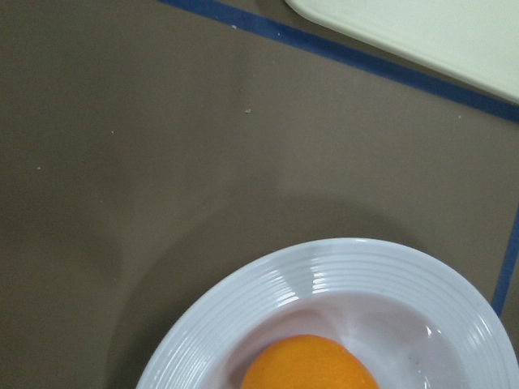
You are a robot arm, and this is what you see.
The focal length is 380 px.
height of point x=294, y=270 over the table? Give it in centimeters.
3 cm
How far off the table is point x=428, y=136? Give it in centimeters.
0 cm
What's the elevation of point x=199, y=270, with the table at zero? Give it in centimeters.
0 cm
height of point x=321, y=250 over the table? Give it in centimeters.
4 cm
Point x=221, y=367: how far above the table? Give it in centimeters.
3 cm
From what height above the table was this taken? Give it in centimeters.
21 cm
